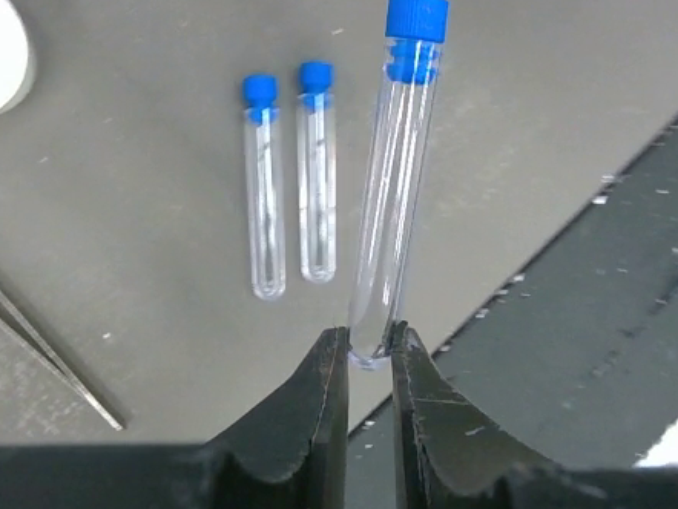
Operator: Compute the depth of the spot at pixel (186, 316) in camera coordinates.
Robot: 9.7 in
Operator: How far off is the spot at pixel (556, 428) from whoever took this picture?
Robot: 10.9 in
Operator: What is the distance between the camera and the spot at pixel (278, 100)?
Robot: 9.6 in
